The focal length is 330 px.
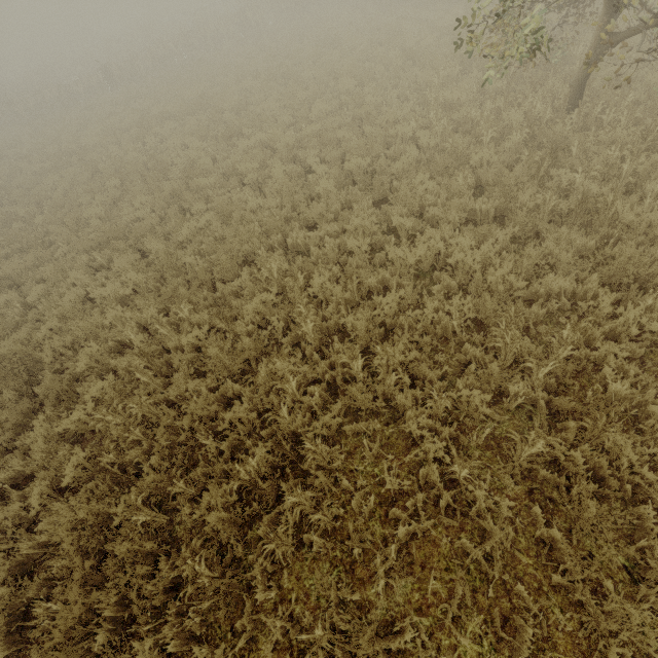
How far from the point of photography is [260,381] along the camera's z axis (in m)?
4.95

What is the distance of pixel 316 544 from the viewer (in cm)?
375

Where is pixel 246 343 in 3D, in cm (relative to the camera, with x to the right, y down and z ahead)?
(-135, 24, 538)

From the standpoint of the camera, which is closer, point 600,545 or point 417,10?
point 600,545

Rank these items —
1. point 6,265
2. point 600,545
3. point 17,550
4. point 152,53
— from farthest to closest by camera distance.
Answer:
point 152,53
point 6,265
point 17,550
point 600,545

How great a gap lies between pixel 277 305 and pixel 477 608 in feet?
15.8

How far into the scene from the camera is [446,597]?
3.34 meters

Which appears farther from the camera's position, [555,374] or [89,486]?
[89,486]

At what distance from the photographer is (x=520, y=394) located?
3920 mm

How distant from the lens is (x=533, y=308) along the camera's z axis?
15.5 feet

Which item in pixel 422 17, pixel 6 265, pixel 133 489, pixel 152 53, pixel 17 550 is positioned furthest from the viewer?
pixel 152 53

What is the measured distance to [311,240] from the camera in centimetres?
703

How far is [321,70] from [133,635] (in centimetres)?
1736

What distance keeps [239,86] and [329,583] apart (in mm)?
19105

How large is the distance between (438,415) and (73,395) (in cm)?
637

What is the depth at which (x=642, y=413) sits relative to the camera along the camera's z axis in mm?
3797

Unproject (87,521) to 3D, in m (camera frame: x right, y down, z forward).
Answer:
(-3.19, 2.55, 4.35)

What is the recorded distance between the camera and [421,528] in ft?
11.9

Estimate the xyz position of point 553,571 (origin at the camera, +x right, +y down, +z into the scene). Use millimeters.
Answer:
(2231, 2405, 3268)

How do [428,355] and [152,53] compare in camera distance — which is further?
[152,53]

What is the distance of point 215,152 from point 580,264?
1150 centimetres

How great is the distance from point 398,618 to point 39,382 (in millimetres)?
7766
